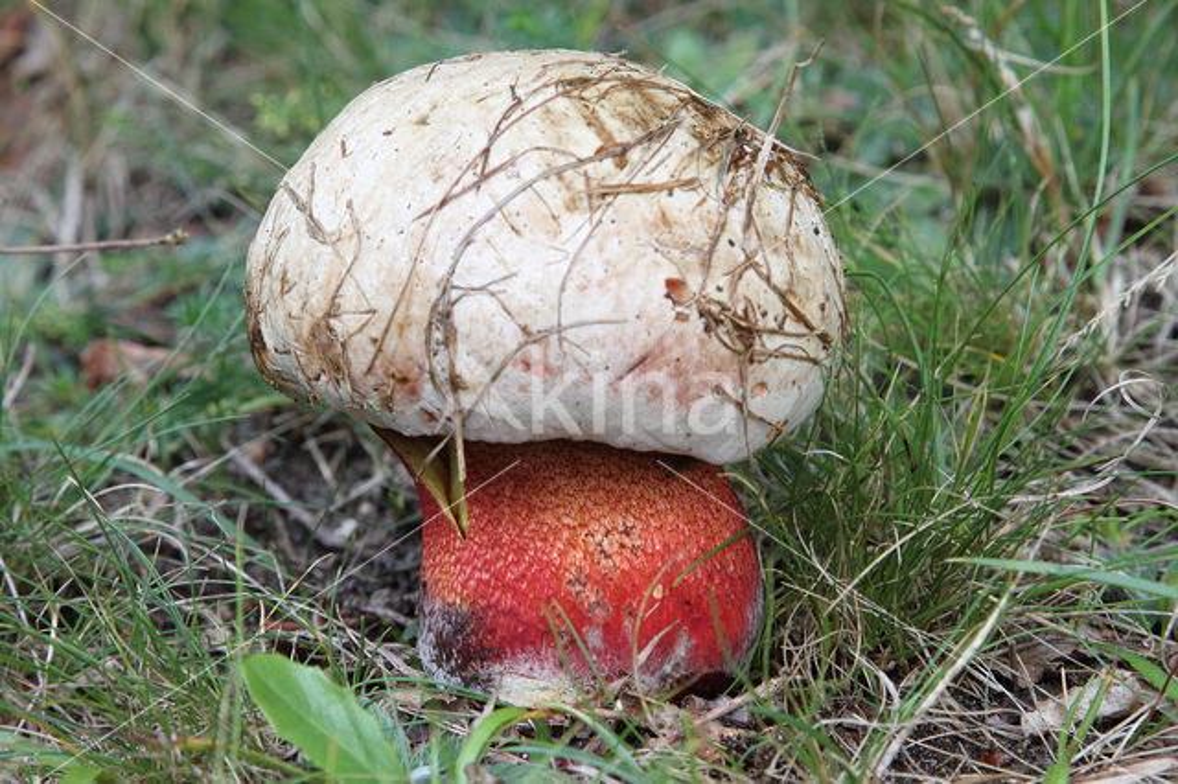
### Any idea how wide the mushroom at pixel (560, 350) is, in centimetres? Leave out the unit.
13.7

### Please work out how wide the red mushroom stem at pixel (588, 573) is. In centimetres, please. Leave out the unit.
7.4

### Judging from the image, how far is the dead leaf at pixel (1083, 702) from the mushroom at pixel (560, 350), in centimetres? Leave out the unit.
14.6

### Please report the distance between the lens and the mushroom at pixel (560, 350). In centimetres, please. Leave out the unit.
29.3

